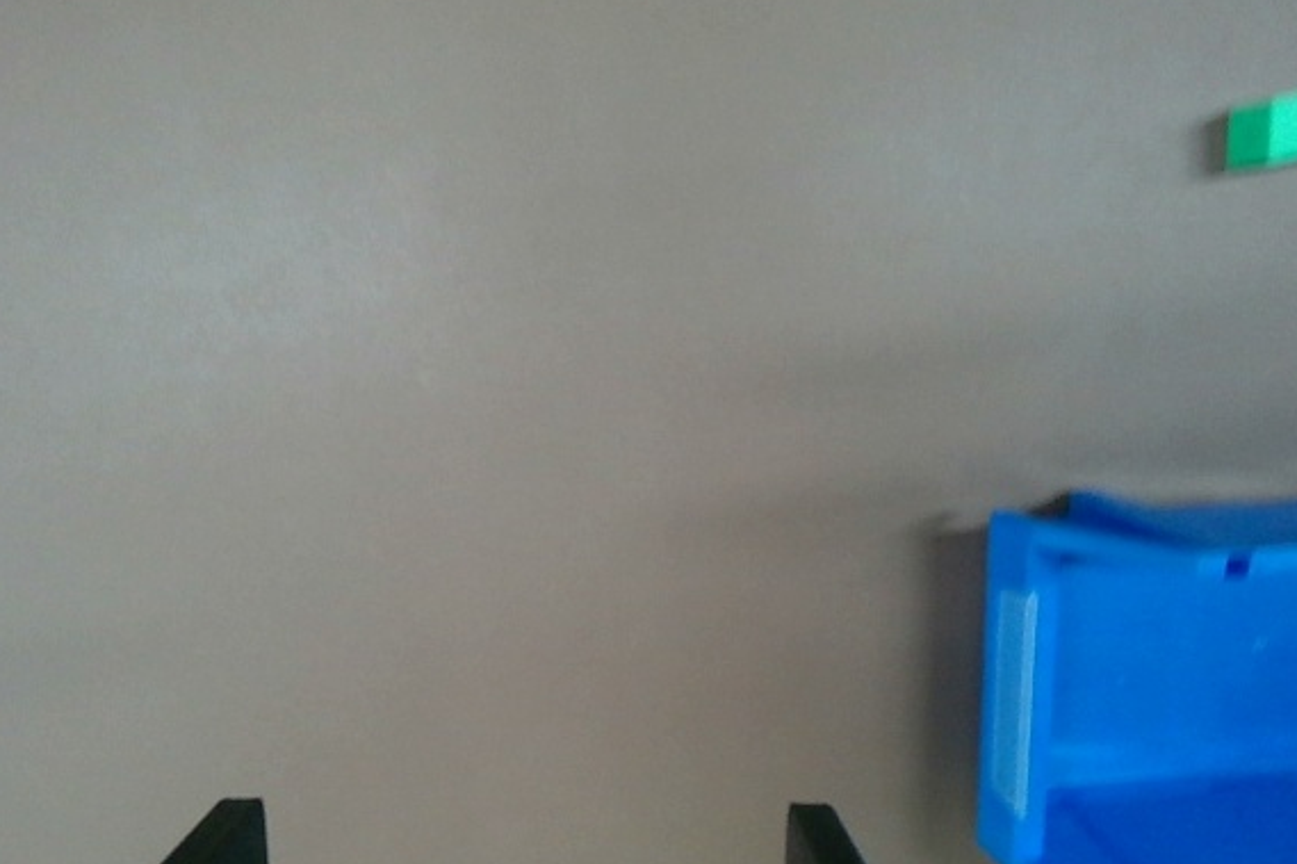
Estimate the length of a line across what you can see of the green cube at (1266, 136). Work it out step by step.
Physical span ≈ 3.8 cm
Edges: (1266, 101), (1266, 167)
Apparent span = 167 − 101 = 66 px
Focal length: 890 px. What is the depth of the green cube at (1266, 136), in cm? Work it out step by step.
Depth = focal length × physical span ÷ apparent span = 890 × 3.8 ÷ 66 = 51.2 cm
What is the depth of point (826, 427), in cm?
57.8
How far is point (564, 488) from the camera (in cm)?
58.5
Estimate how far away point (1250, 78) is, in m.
0.53
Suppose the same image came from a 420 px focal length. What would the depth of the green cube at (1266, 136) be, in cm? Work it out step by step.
Depth = focal length × physical span ÷ apparent span = 420 × 3.8 ÷ 66 = 24.2 cm
